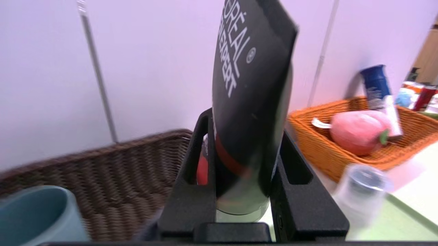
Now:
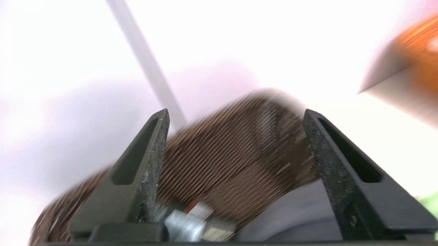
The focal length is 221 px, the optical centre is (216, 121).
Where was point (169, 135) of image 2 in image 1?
[106, 143]
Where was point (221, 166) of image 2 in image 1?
[144, 181]
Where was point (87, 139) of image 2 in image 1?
[35, 128]
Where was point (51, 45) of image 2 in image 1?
[37, 53]
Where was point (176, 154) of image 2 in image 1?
[107, 159]
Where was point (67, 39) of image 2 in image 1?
[51, 53]
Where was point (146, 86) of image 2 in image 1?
[98, 99]
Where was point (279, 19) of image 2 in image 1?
[206, 79]
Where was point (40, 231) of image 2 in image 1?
out of view
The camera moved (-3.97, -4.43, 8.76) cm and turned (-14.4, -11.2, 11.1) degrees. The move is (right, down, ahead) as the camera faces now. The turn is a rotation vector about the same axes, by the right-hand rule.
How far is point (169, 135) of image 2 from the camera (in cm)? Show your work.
In image 1: (106, 143)
Lens distortion: small
Without the rotation = (106, 143) rotated by (14.4, 11.2, -11.1) degrees = (156, 103)
Parallax in y = 103 - 135 = -32 px
Pixels from centre = 103 - 121 = -18 px
Depth = (focal length × move down - pixels from centre × move ahead) / parallax = (221 × (-4.43) - (-18) × 8.76) / (-32) = (-979.03 - (-157.68)) / (-32) = -821.35 / (-32) = 25.7 cm
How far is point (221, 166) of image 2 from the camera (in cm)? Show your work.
In image 1: (144, 181)
Lens distortion: small
Without the rotation = (144, 181) rotated by (14.4, 11.2, -11.1) degrees = (198, 131)
Parallax in y = 131 - 166 = -35 px
Pixels from centre = 131 - 121 = 10 px
Depth = (focal length × move down - pixels from centre × move ahead) / parallax = (221 × (-4.43) - 10 × 8.76) / (-35) = (-979.03 - 87.6) / (-35) = -1066.63 / (-35) = 30.5 cm
